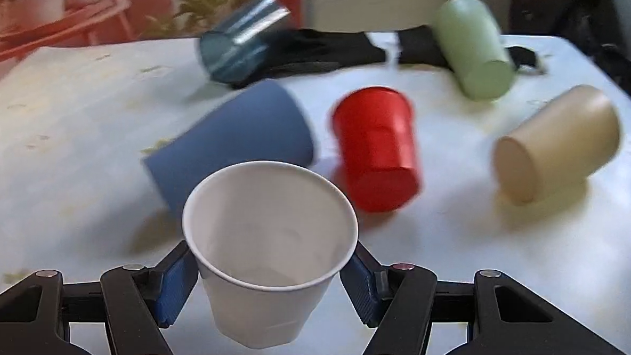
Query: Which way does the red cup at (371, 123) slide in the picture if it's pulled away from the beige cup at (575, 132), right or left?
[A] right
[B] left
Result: B
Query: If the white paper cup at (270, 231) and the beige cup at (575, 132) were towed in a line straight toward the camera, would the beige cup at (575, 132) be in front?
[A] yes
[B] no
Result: B
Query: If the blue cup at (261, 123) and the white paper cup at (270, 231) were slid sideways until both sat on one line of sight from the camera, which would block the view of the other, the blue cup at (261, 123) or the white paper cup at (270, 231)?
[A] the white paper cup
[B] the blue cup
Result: A
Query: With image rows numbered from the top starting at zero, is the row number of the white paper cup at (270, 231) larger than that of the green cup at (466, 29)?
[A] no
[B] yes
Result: B
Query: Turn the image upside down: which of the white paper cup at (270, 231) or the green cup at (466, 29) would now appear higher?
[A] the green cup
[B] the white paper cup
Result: B
